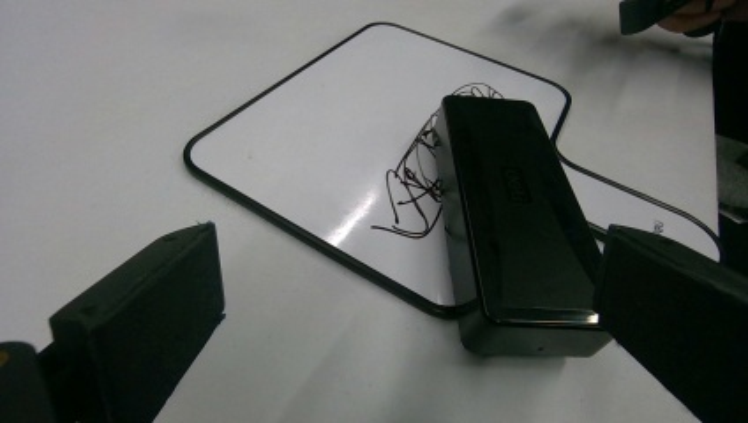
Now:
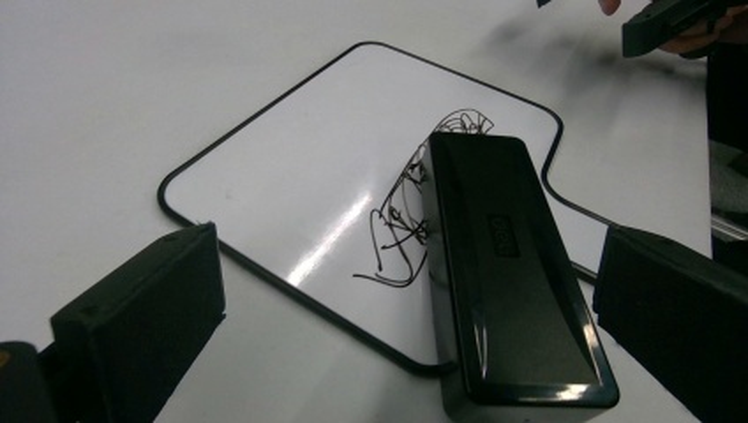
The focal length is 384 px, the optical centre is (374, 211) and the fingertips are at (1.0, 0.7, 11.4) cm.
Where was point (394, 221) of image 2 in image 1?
[409, 180]
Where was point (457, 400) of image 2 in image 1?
[476, 329]
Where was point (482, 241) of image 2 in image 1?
[496, 189]
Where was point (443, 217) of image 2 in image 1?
[458, 169]
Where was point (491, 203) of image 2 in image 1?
[504, 157]
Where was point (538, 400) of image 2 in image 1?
[552, 323]
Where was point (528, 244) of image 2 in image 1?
[540, 191]
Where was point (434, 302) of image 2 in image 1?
[450, 250]
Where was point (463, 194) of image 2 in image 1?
[476, 149]
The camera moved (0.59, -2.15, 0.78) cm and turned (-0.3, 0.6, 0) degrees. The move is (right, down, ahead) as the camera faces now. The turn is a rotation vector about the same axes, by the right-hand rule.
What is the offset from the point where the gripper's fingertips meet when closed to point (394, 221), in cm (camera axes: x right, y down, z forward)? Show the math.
In image 1: (409, 180)
Lens distortion: small
Corrected for the turn = (409, 180) rotated by (0.3, -0.6, 0) degrees = (405, 178)
Shift in y = 178 − 221 = -43 px
Pixels from centre = 178 − 211 = -33 px
Depth = (focal length × move down − pixels from centre × move ahead) ÷ shift = (384 × (-2.15) − (-33) × 0.78) ÷ (-43) = (-825.6 − (-25.74)) ÷ (-43) = -799.86 ÷ (-43) = 18.6 cm
Right of the camera = (x − centre x) × depth ÷ focal length = (394 − 374) × 18.6 ÷ 384 = 1.0 cm
Down from the camera = (y − centre y) × depth ÷ focal length = (221 − 211) × 18.6 ÷ 384 = 0.5 cm
From the fingertips = (right, down, depth) − fingertips = (1.0, 0.5, 18.6) − (1.0, 0.7, 11.4) = (0.0, -0.2, 7.2) cm
Between the fingers? no
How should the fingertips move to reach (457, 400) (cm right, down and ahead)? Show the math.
In image 1: (476, 329)
Lens distortion: small
Corrected for the turn = (476, 329) rotated by (0.3, -0.6, 0) degrees = (472, 326)
Shift in y = 326 − 400 = -74 px
Pixels from centre = 326 − 211 = 115 px
Depth = (focal length × move down − pixels from centre × move ahead) ÷ shift = (384 × (-2.15) − 115 × 0.78) ÷ (-74) = (-825.6 − 89.7) ÷ (-74) = -915.3 ÷ (-74) = 12.4 cm
Right of the camera = (x − centre x) × depth ÷ focal length = (457 − 374) × 12.4 ÷ 384 = 2.7 cm
Down from the camera = (y − centre y) × depth ÷ focal length = (400 − 211) × 12.4 ÷ 384 = 6.1 cm
From the fingertips = (right, down, depth) − fingertips = (2.7, 6.1, 12.4) − (1.0, 0.7, 11.4) = (1.7, 5.4, 1.0) cm
Between the fingers? no
